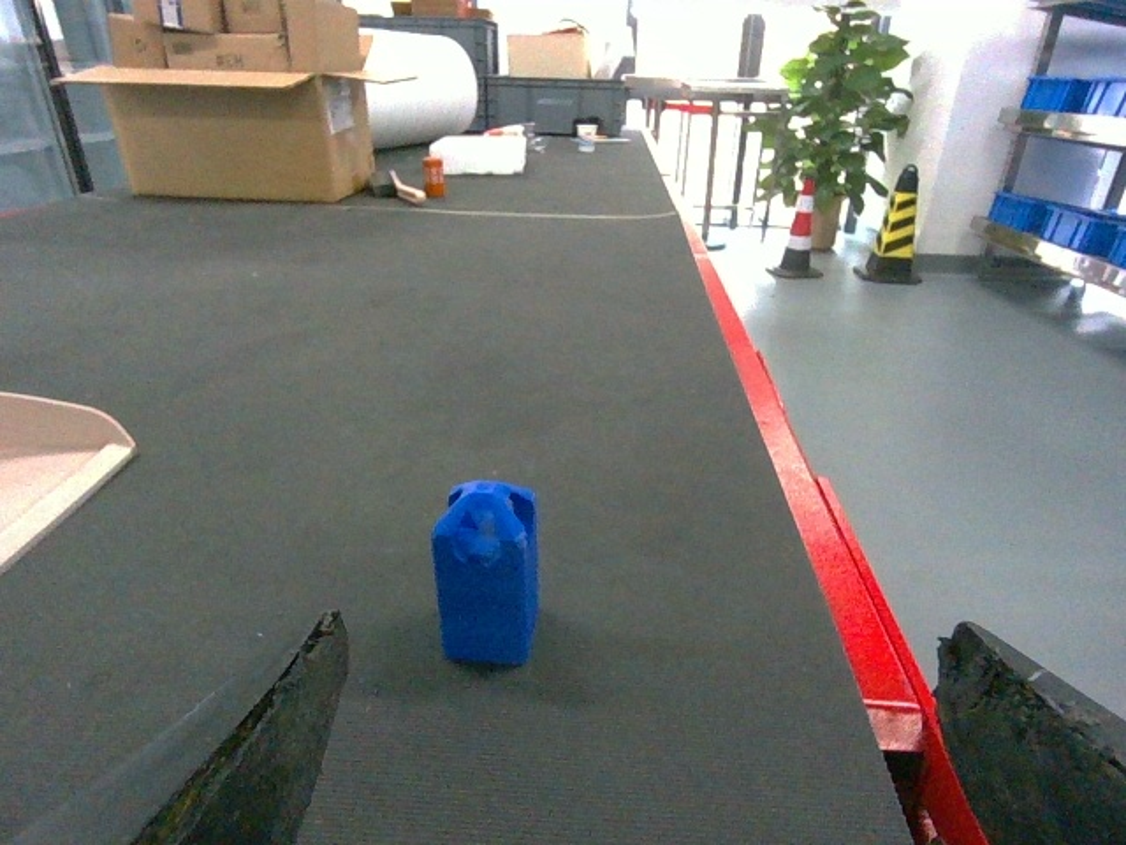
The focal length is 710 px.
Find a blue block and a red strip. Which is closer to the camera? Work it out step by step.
Blue block: at (486, 574), depth ≈ 33.7 cm
Red strip: at (801, 513), depth ≈ 50.1 cm
Compare the depths: 33.7 < 50.1
Answer: blue block
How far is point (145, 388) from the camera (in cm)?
67.3
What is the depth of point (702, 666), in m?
0.369
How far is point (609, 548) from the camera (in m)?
0.459
